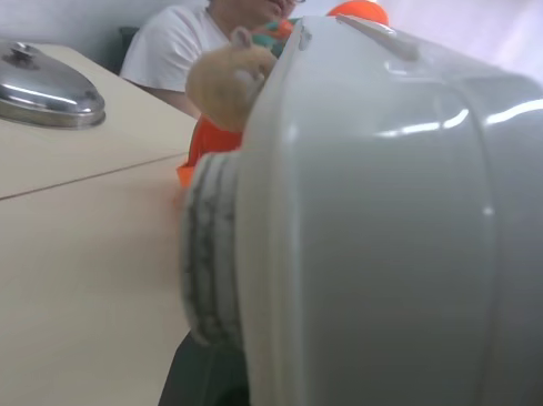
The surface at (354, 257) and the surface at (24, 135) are 0.47 metres apart.
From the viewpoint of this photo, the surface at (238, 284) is 0.06 metres away.
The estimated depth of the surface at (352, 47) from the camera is 0.09 metres.
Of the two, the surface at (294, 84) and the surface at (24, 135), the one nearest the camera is the surface at (294, 84).
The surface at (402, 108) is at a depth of 0.06 metres.
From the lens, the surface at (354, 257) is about 0.06 metres away.
